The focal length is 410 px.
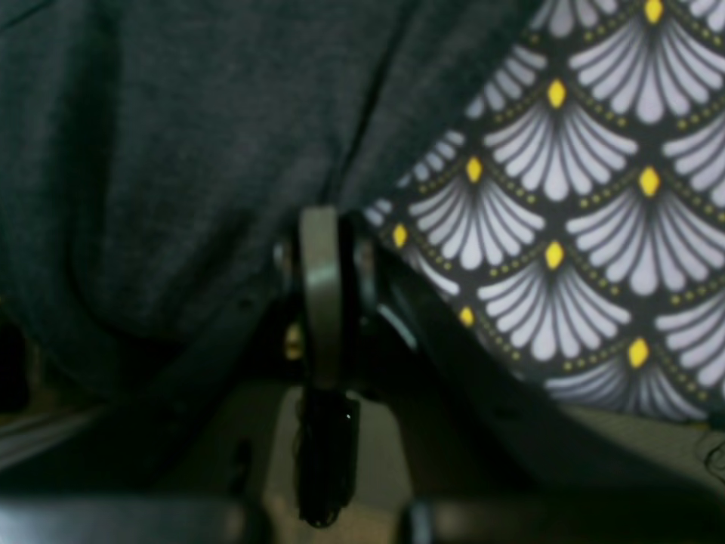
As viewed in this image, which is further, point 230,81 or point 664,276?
point 230,81

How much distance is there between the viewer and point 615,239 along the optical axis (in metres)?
0.100

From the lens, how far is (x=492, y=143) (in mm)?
108

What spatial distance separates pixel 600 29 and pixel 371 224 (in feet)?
0.234

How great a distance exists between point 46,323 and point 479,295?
5.51 inches

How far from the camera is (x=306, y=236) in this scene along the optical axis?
0.095 m

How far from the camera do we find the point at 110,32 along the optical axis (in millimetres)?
128

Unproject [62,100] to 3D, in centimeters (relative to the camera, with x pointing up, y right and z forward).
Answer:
(5.5, -9.6, 12.6)

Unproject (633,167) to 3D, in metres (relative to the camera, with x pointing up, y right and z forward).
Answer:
(0.024, 0.063, 0.100)

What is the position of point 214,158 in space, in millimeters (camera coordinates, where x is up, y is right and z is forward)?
(33, -44, 120)

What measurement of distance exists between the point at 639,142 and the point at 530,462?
0.084m

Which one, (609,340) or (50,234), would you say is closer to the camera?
(609,340)

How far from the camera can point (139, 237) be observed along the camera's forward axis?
12.9 cm

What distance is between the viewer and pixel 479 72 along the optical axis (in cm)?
10.6

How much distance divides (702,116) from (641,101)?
1.3 cm

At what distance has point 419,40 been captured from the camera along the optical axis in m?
0.107

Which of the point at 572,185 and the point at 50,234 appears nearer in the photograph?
the point at 572,185

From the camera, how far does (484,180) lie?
108 mm

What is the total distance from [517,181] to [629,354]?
0.158 ft

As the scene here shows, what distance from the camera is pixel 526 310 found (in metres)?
0.105

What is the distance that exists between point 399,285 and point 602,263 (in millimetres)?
51
